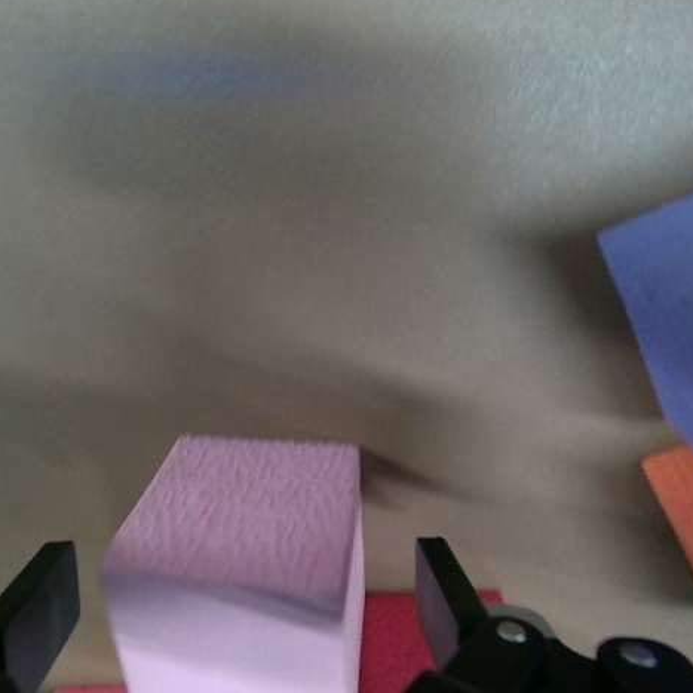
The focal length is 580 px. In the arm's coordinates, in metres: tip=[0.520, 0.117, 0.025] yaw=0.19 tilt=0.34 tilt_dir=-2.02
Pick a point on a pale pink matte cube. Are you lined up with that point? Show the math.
Pale pink matte cube: pixel (238, 589)
Going straight down, the gripper lands at: (247, 548)
Gap right in the image: about 0.008 m
Gap up in the image: about 0.019 m (as if seen from straight overhead; perspective puts the point's pixel below the landing spot)
Image right, in the arm's axes = (cos(yaw), sin(yaw)) = (cos(0.19), sin(0.19)) = (0.982, 0.189)
Image up, in the arm's axes = (-sin(yaw), cos(yaw)) = (-0.189, 0.982)
Move = gap right * image right + gap up * image up = 0.008 * (0.982, 0.189) + 0.019 * (-0.189, 0.982) = (0.004, 0.020) m
Goal = tip + move = (0.520, 0.117) + (0.004, 0.020) = (0.524, 0.137) m
Distance to move = sqrt(0.004^2 + 0.020^2) = 0.02040 m
Lined up (within 0.02 m)? 0.02040 >= 0.02, so no
